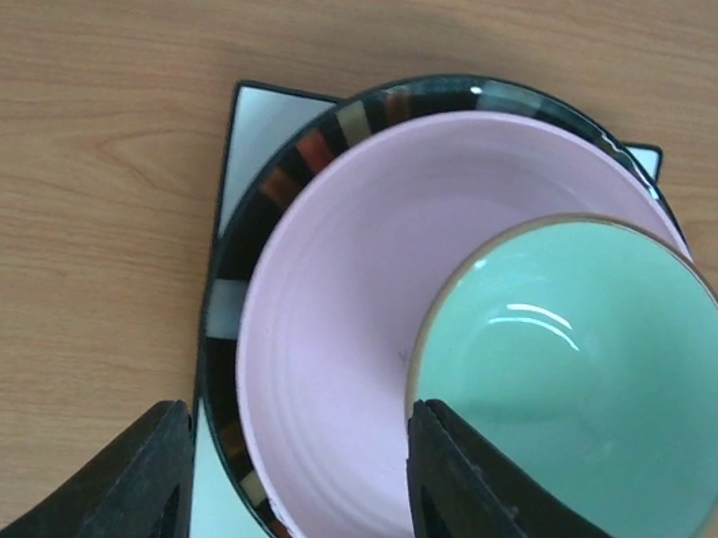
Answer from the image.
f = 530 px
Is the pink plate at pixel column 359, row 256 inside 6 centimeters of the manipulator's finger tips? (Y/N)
N

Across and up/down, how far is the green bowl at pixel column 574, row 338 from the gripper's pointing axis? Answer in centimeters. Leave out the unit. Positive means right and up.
(10.8, -5.0)

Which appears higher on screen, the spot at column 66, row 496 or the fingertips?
the fingertips

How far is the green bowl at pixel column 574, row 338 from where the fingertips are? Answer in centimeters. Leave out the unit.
15.5

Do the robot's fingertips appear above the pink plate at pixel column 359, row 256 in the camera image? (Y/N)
N

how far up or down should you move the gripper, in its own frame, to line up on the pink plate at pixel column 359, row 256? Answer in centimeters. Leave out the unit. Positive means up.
-3.0

